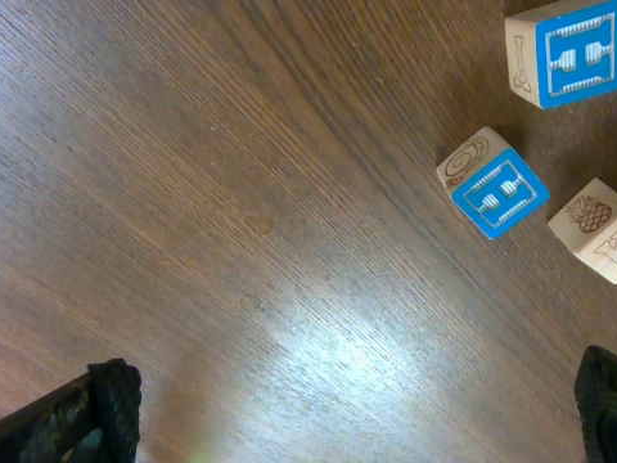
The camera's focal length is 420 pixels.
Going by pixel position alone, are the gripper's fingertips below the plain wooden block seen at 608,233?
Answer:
yes
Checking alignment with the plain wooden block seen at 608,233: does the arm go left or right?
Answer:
right
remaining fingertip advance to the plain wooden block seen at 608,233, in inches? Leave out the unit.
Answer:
3.4
